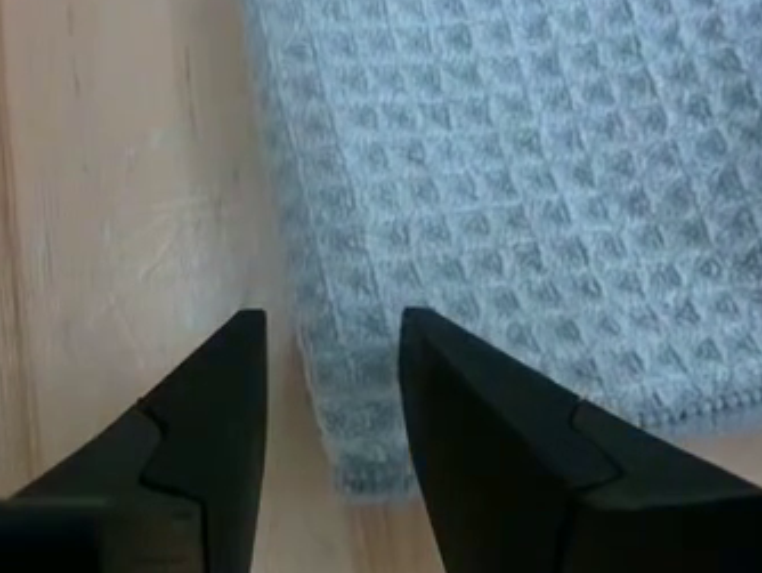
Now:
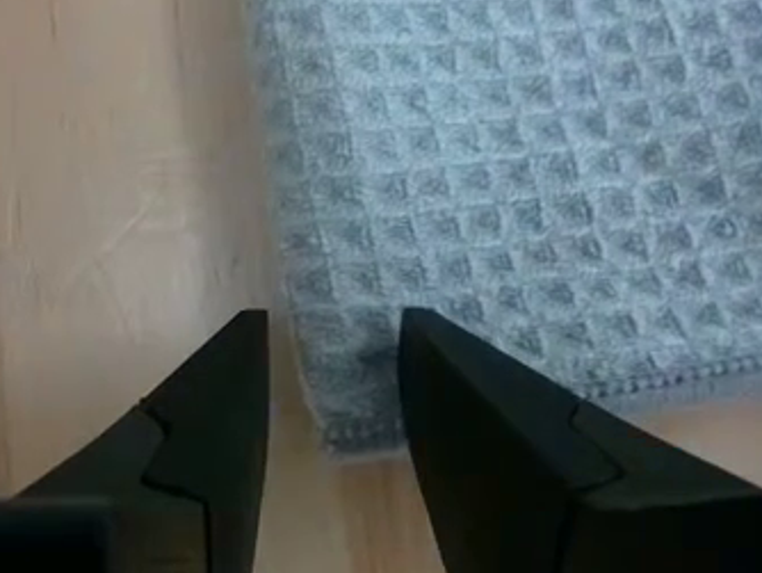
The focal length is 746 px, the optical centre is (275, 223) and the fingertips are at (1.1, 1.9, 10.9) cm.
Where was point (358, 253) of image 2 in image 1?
[362, 296]
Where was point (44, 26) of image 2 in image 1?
[68, 86]
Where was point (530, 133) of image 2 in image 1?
[523, 182]
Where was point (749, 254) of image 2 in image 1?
[736, 292]
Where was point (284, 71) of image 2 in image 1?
[288, 134]
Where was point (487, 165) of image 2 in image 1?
[485, 212]
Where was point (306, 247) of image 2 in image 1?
[314, 297]
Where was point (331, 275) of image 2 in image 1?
[337, 320]
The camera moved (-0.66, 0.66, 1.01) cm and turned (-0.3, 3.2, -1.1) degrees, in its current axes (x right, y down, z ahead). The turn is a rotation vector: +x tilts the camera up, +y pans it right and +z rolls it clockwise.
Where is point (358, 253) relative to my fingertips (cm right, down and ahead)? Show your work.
Same point in image 1: (362, 296)
Lens distortion: small
With the camera's turn undone = (362, 296) rotated by (0.3, -3.2, 1.1) degrees = (319, 293)
Shift in y = 293 - 253 = 40 px
Pixels from centre = 293 - 223 = 70 px
Depth = (focal length × move down - pixels from centre × move ahead) / shift = (746 × 0.66 - 70 × 1.01) / 40 = (492.36 - 70.7) / 40 = 421.66 / 40 = 10.5 cm
Right of the camera = (x - centre x) × depth / focal length = (358 - 275) × 10.5 / 746 = 1.2 cm
Down from the camera = (y - centre y) × depth / focal length = (253 - 223) × 10.5 / 746 = 0.4 cm
Offset = (right, down, depth) - fingertips = (1.2, 0.4, 10.5) - (1.1, 1.9, 10.9) = (0.1, -1.5, -0.4) cm
Between the fingers? maybe
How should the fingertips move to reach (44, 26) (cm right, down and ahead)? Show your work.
Same point in image 1: (68, 86)
Lens distortion: small
With the camera's turn undone = (68, 86) rotated by (0.3, -3.2, 1.1) degrees = (25, 75)
Shift in y = 75 - 26 = 49 px
Pixels from centre = 75 - 223 = -148 px
Depth = (focal length × move down - pixels from centre × move ahead) / shift = (746 × 0.66 - (-148) × 1.01) / 49 = (492.36 - (-149.48)) / 49 = 641.84 / 49 = 13.1 cm
Right of the camera = (x - centre x) × depth / focal length = (44 - 275) × 13.1 / 746 = -4.1 cm
Down from the camera = (y - centre y) × depth / focal length = (26 - 223) × 13.1 / 746 = -3.5 cm
Offset = (right, down, depth) - fingertips = (-4.1, -3.5, 13.1) - (1.1, 1.9, 10.9) = (-5.2, -5.4, 2.2) cm
Between the fingers? no
